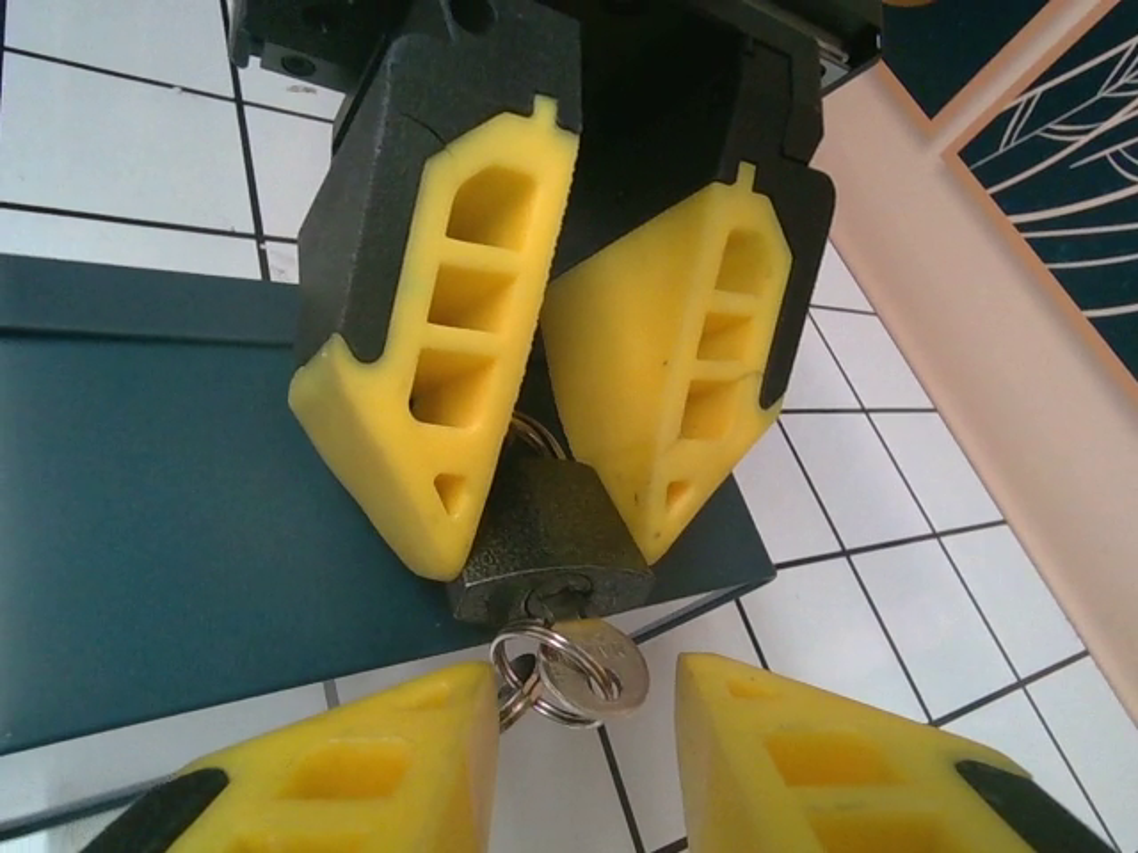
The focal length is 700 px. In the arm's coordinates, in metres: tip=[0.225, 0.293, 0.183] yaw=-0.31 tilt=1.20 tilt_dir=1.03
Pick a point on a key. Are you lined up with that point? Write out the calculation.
Key: at (566, 685)
Going straight down, the gripper lands at: (557, 708)
Error right in the picture: about 0.002 m
Error up in the picture: about 0.004 m
Picture right, in the arm's axes = (cos(yaw), sin(yaw)) = (cos(-0.31), sin(-0.31)) = (0.952, -0.305)
Picture up, in the arm's axes = (-sin(yaw), cos(yaw)) = (0.305, 0.952)
Move = error right * picture right + error up * picture up = 0.002 * (0.952, -0.305) + 0.004 * (0.305, 0.952) = (0.003, 0.003) m
New position = tip + move = (0.225, 0.293) + (0.003, 0.003) = (0.228, 0.296) m
Distance to move = sqrt(0.003^2 + 0.003^2) = 0.004 m
Lined up (within 0.02 m)? 0.004 < 0.02, so yes
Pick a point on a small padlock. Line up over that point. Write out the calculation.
Small padlock: at (555, 555)
Going straight down, the gripper lands at: (557, 708)
Error right in the picture: about -0.003 m
Error up in the picture: about 0.021 m
Picture right, in the arm's axes = (cos(yaw), sin(yaw)) = (cos(-0.31), sin(-0.31)) = (0.952, -0.305)
Picture up, in the arm's axes = (-sin(yaw), cos(yaw)) = (0.305, 0.952)
Move = error right * picture right + error up * picture up = -0.003 * (0.952, -0.305) + 0.021 * (0.305, 0.952) = (0.004, 0.021) m
New position = tip + move = (0.225, 0.293) + (0.004, 0.021) = (0.229, 0.314) m
Distance to move = sqrt(0.004^2 + 0.021^2) = 0.021 m
Lined up before the move (within 0.02 m)? 0.021 >= 0.02, so no
